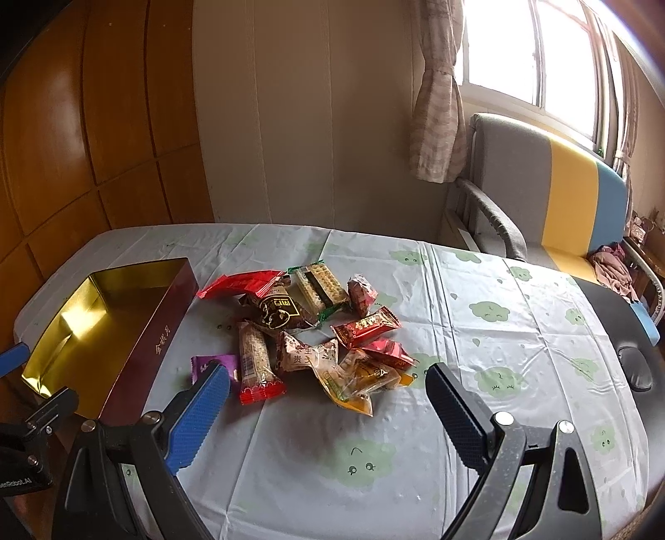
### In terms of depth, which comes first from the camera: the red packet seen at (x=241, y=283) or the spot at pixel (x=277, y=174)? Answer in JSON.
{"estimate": "red packet seen at (x=241, y=283)"}

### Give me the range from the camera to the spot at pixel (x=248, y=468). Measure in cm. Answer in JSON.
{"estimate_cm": 17.1}

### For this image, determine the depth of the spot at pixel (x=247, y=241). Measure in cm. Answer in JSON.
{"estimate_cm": 47.0}

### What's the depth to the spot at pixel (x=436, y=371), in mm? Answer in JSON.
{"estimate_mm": 96}

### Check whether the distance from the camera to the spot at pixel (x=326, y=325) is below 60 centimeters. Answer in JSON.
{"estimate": true}

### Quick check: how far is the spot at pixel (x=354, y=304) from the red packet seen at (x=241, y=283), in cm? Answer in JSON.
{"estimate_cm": 14.6}

